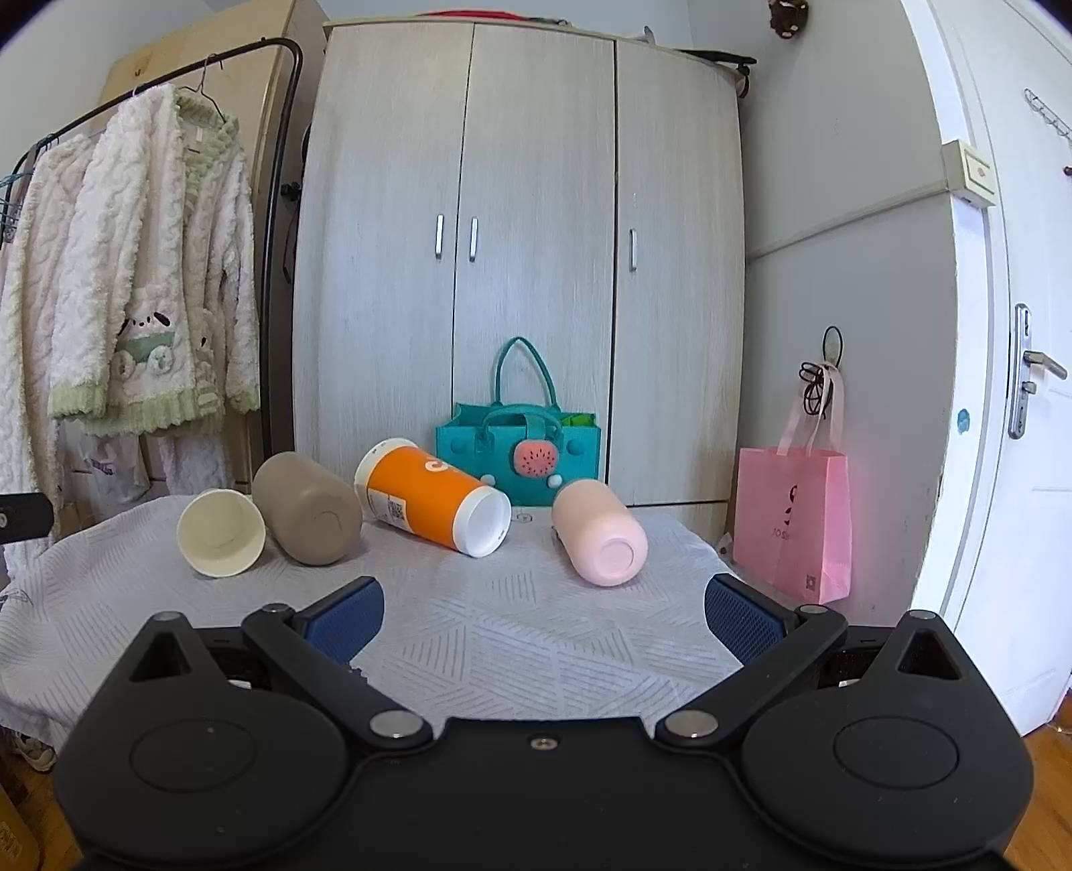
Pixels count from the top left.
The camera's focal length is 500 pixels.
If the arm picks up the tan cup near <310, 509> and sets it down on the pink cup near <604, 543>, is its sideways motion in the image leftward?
No
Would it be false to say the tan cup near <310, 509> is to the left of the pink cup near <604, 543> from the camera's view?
No
